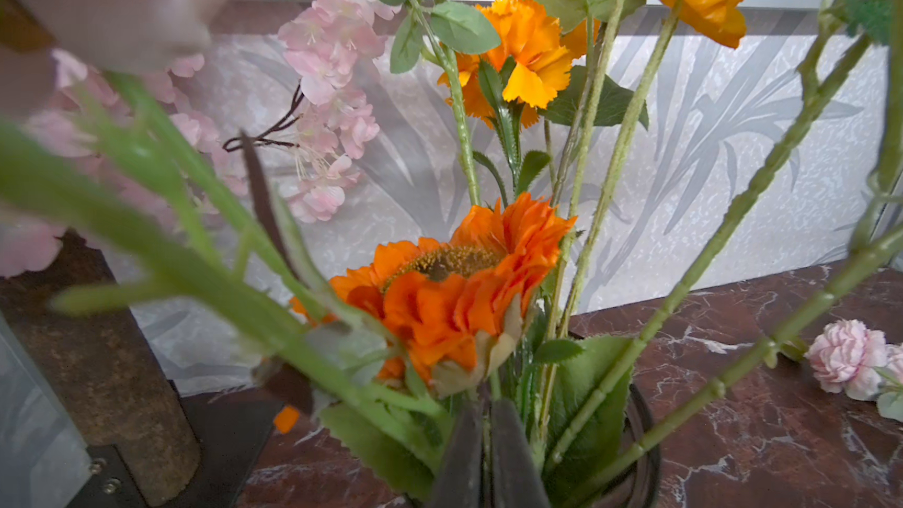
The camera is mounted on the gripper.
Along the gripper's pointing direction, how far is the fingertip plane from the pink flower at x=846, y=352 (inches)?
Approximately 7.7 in.
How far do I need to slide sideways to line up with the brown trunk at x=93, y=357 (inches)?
Roughly 10.7 in to the left for the brown trunk at x=93, y=357.
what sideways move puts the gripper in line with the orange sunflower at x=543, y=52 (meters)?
Something like 0.028 m to the right.
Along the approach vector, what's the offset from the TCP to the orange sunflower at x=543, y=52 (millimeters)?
Close to 131 mm.
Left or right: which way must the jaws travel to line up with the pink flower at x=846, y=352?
The pink flower at x=846, y=352? right.
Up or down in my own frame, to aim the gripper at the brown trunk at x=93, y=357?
To aim directly at the brown trunk at x=93, y=357, the end effector must shift, in its own frame, down.
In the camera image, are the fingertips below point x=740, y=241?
Yes.
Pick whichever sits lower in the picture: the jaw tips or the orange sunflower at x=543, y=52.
In the picture, the jaw tips appear lower than the orange sunflower at x=543, y=52.
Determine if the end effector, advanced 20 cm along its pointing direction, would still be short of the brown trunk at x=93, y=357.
no
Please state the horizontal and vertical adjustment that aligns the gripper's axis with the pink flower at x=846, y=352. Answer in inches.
The alignment correction needed for the pink flower at x=846, y=352 in the gripper's own frame is 14.2 in to the right and 7.2 in down.
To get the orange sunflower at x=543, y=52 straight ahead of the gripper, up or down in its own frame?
In the end effector's frame, pointing straight at the orange sunflower at x=543, y=52 requires the gripper to move up.
